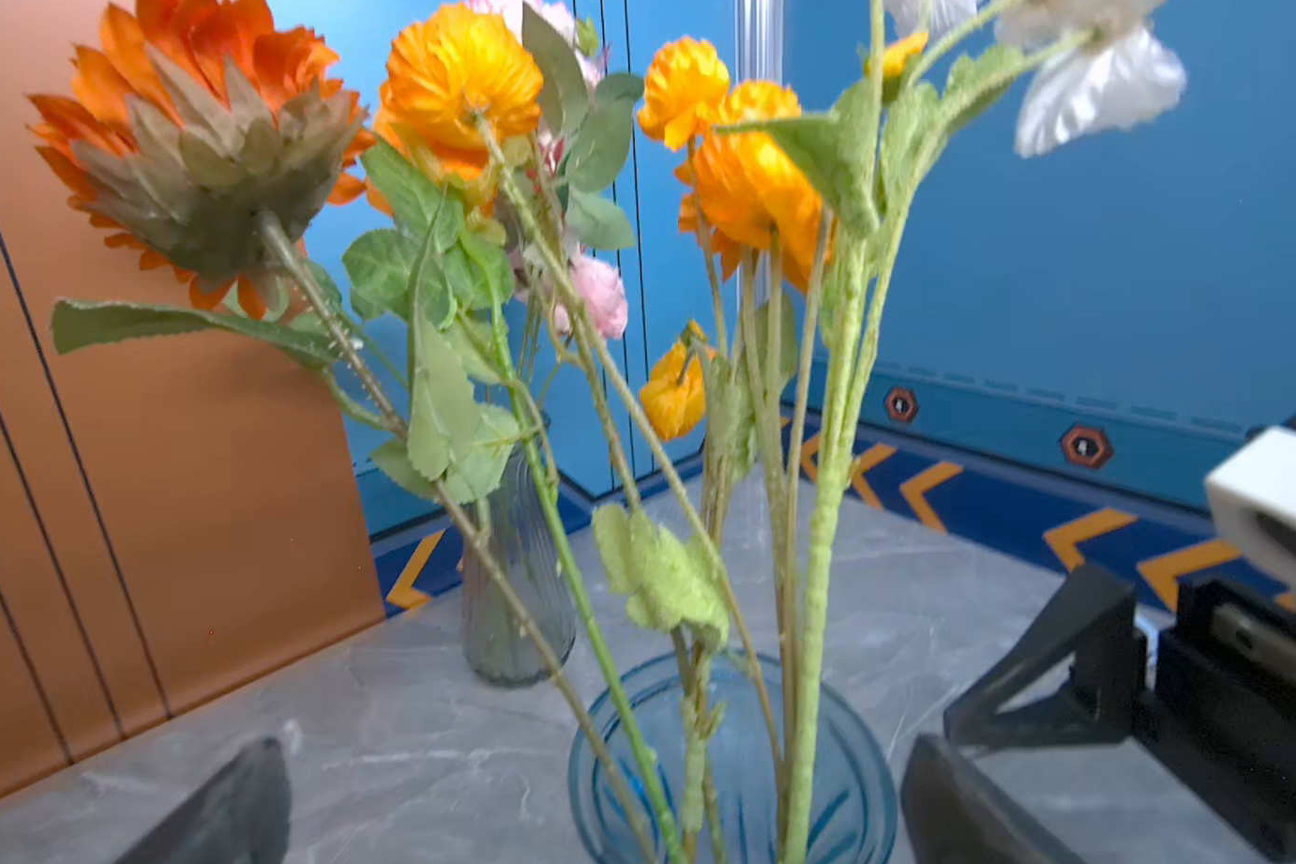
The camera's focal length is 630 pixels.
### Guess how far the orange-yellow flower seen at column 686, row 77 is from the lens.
0.228 m

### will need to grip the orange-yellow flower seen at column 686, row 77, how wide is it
0.030 m

